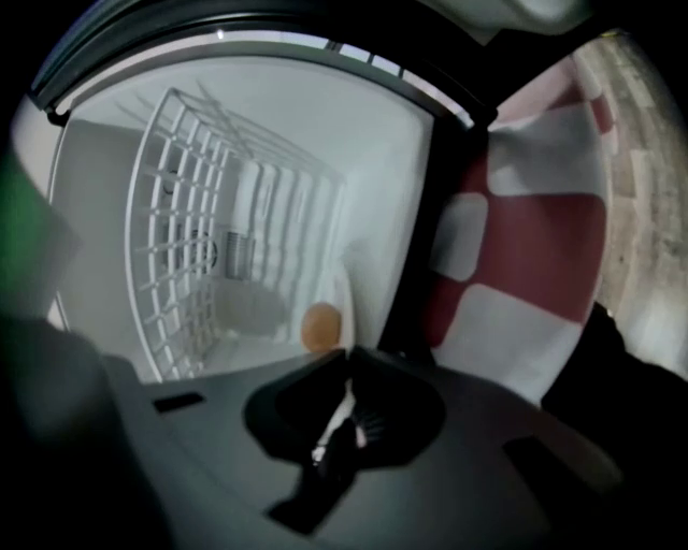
camera depth of the point at [389, 185]: 13.2 centimeters
range to the egg: 14.1 centimeters
